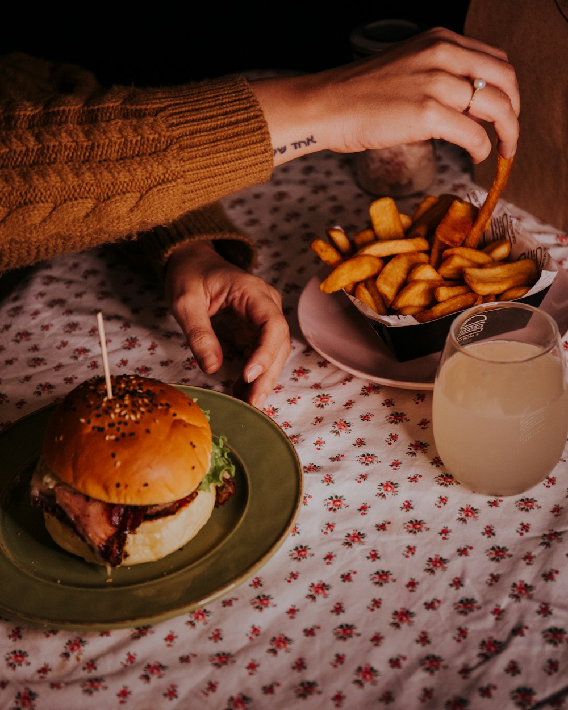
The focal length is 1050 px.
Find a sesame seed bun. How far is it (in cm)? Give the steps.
Position in the image: (129, 441)
Endpoints: (45, 434), (210, 449)
Span in the image = sqrt((210 - 45)^2 + (449 - 434)^2) = 166 px
Actual span: about 10.2 cm
Distance = focal length * actual span / span in the image = 1050 * 10.2 / 166 = 64.5 cm
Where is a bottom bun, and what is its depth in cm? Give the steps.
Position in the image: (145, 533)
Endpoints: (60, 547), (207, 521)
Span in the image = sqrt((207 - 60)^2 + (547 - 521)^2) = 149 px
Actual span: about 9.2 cm
Distance = focal length * actual span / span in the image = 1050 * 9.2 / 149 = 64.8 cm
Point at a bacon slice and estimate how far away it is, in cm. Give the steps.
Position in the image: (97, 516)
Endpoints: (32, 498), (172, 514)
Span in the image = sqrt((172 - 32)^2 + (514 - 498)^2) = 141 px
Actual span: about 8.7 cm
Distance = focal length * actual span / span in the image = 1050 * 8.7 / 141 = 64.8 cm
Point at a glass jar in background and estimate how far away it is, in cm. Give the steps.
Position in the image: (395, 158)
Endpoints: (379, 20), (399, 196)
Span in the image = sqrt((399 - 379)^2 + (196 - 20)^2) = 177 px
Actual span: about 17.0 cm
Distance = focal length * actual span / span in the image = 1050 * 17.0 / 177 = 100.8 cm
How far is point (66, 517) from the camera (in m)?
0.65
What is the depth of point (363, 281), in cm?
80.5
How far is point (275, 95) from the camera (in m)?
0.80
